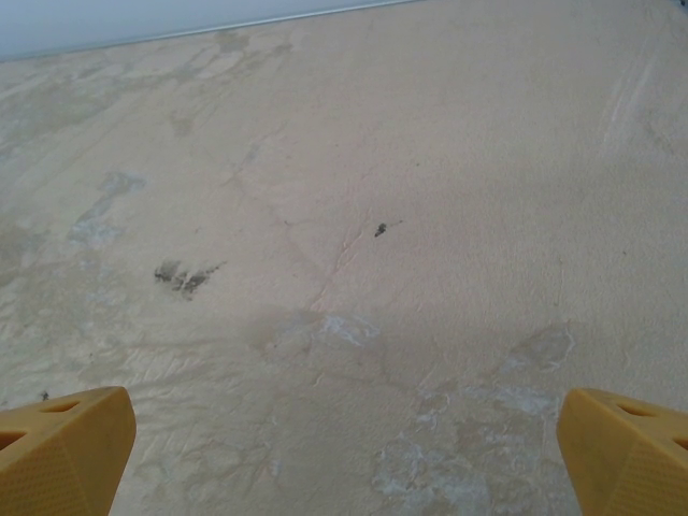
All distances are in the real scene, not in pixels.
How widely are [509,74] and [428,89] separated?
53 millimetres

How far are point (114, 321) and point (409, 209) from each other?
15.0 cm

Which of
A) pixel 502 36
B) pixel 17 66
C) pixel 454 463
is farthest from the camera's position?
pixel 17 66

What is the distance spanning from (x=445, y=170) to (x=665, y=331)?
121 millimetres

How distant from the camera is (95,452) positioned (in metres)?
0.083

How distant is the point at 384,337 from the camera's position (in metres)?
0.172

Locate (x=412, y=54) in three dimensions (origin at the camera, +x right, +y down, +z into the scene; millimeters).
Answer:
(51, -146, 305)

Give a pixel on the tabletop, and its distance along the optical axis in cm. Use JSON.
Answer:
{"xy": [183, 276], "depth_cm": 20.6}

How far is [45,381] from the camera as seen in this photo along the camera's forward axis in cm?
18.0

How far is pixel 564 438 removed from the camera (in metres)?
0.092

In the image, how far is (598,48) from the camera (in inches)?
10.99

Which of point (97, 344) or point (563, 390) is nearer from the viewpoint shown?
point (563, 390)

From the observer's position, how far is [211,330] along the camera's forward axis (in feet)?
0.607

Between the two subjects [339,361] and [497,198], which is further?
[497,198]

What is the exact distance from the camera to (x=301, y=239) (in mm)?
210

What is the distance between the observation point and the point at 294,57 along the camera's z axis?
1.066 feet

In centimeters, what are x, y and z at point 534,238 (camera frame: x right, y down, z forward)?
(8.8, -0.8, 19.2)

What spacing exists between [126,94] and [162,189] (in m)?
0.131
